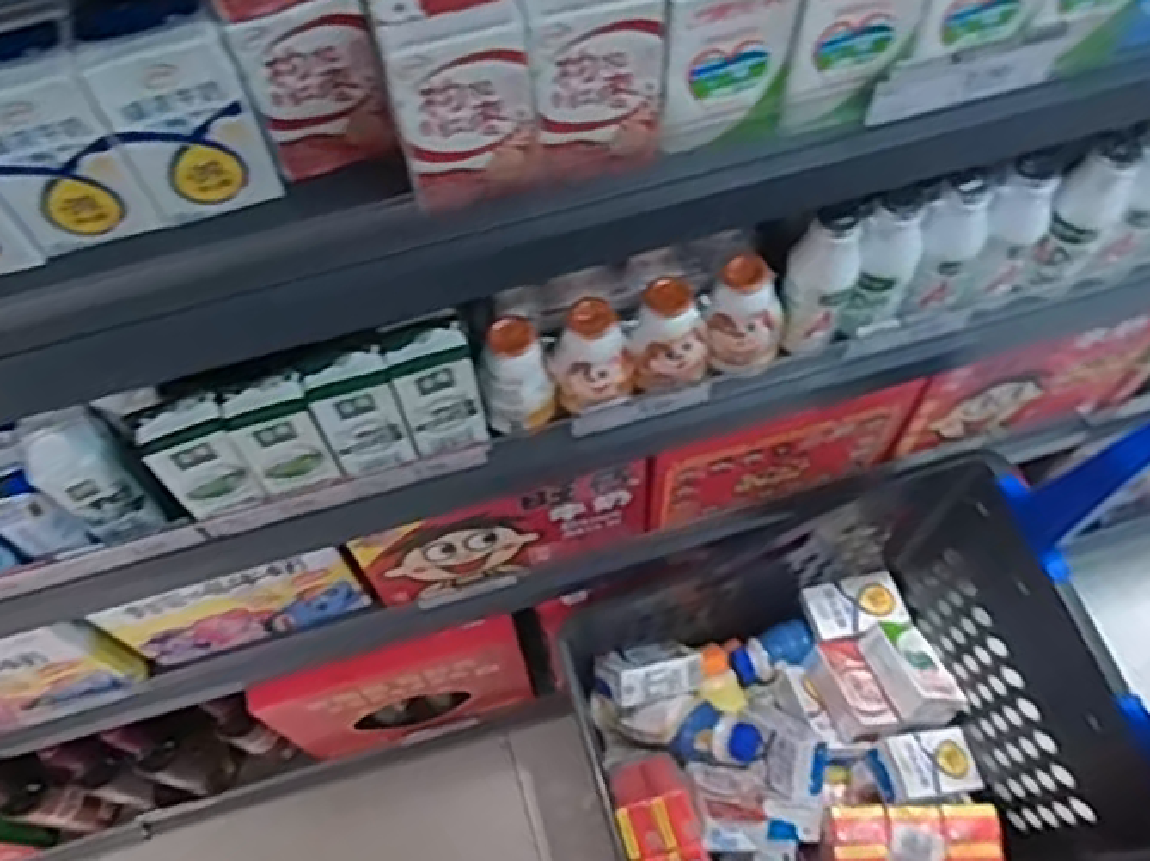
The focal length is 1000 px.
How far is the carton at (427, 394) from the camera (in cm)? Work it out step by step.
Endpoints: (418, 322), (453, 452)
Real size ~ 9.5 cm
Size in pixels = sqrt((453 - 418)**2 + (452 - 322)**2) = 135 px
Distance from the camera = focal length * real size / size in pixels = 1000 * 9.5 / 135 = 70.4 cm
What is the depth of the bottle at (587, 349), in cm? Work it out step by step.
Endpoints: (591, 297), (591, 410)
Real size ~ 8.2 cm
Size in pixels = 410 - 297 = 113 px
Distance from the camera = focal length * real size / size in pixels = 1000 * 8.2 / 113 = 72.6 cm
